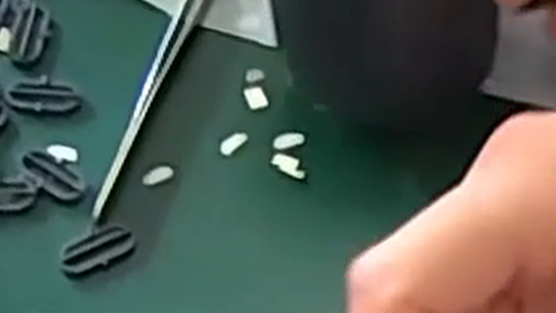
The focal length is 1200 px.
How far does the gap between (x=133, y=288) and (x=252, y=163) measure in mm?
46

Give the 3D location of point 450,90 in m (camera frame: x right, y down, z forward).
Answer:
(0.045, -0.017, 0.315)

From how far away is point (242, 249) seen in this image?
29.8cm

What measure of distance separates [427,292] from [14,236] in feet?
0.416

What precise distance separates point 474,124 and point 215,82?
0.070 metres

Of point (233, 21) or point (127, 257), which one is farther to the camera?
point (233, 21)

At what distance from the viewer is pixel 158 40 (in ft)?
1.084

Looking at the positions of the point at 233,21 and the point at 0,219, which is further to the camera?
the point at 233,21

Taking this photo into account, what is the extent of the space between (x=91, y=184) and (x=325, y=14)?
2.96 inches

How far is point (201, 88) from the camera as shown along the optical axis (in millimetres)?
323

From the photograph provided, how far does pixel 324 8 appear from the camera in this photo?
0.313 m

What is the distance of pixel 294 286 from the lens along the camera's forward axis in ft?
0.962

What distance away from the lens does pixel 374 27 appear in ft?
1.033

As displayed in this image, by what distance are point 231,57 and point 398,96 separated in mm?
48

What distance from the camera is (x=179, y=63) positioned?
1.075 ft

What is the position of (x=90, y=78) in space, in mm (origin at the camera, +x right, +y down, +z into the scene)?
(-51, -21, 323)

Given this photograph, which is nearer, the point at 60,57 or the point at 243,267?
the point at 243,267

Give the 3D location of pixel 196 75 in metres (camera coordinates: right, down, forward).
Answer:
(-0.022, -0.022, 0.325)

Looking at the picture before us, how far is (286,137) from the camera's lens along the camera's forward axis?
31.4cm

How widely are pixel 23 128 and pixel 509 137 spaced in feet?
0.459

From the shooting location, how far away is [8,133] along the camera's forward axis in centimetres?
31.2
